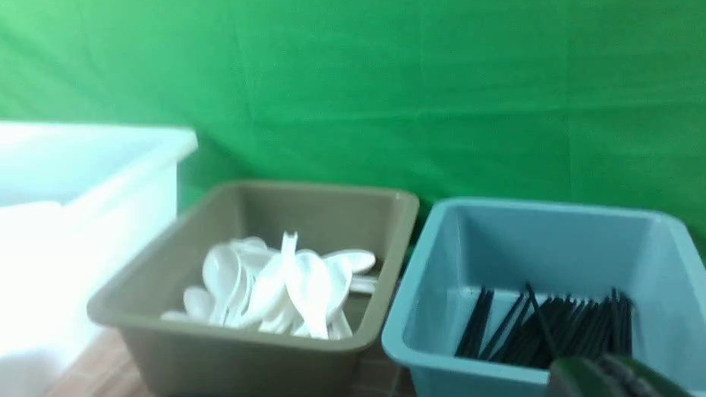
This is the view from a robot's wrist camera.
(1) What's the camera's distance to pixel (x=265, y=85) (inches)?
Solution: 28.3 inches.
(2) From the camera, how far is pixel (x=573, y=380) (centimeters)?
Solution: 9.9 centimeters.
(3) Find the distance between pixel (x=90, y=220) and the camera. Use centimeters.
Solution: 56.8 centimeters.
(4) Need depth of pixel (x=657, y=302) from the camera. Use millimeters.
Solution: 610 millimeters.
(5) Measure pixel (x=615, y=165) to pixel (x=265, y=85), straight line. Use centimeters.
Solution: 35.5 centimeters.
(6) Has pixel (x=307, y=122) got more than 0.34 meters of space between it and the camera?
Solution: Yes.
